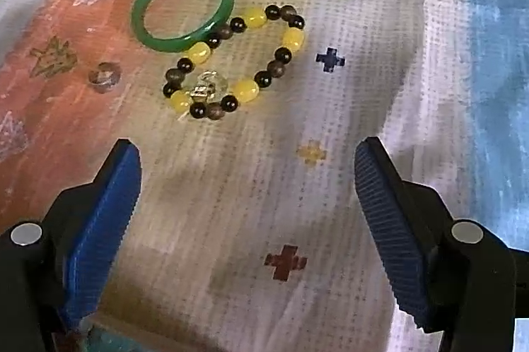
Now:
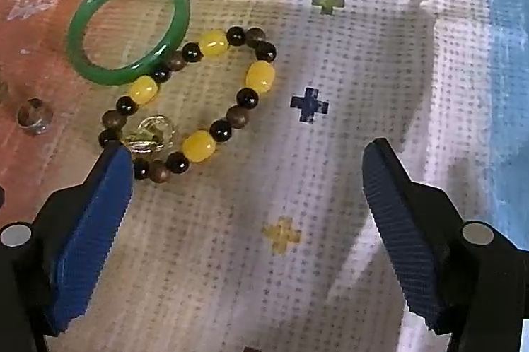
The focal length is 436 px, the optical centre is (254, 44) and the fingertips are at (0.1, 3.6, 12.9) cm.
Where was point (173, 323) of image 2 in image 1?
[225, 229]
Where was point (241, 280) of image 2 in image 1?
[281, 191]
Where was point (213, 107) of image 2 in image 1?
[256, 63]
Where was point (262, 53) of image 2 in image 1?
[294, 23]
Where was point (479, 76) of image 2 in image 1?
[461, 40]
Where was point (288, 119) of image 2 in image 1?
[314, 70]
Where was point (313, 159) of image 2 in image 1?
[334, 98]
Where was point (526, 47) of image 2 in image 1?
[499, 19]
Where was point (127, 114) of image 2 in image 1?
[186, 71]
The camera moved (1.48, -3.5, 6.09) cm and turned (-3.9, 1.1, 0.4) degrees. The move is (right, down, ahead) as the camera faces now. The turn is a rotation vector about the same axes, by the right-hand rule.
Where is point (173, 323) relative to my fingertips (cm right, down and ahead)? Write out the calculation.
In image 1: (225, 229)
Lens distortion: too large to triangulate
Estimated depth ~ 14.8 cm
Right of the camera ~ -3.3 cm
Down from the camera ~ 11.3 cm
Offset = (right, down, depth) - fingertips = (-3.3, 11.3, 14.8) - (0.1, 3.6, 12.9) = (-3.4, 7.7, 1.9) cm
Between the fingers? no
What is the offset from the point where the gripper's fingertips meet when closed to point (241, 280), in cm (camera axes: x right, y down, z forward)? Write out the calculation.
In image 1: (281, 191)
Lens distortion: too large to triangulate
Estimated depth ~ 15.5 cm
Right of the camera ~ -0.5 cm
Down from the camera ~ 9.4 cm
Offset = (right, down, depth) - fingertips = (-0.5, 9.4, 15.5) - (0.1, 3.6, 12.9) = (-0.6, 5.8, 2.6) cm
Between the fingers? no
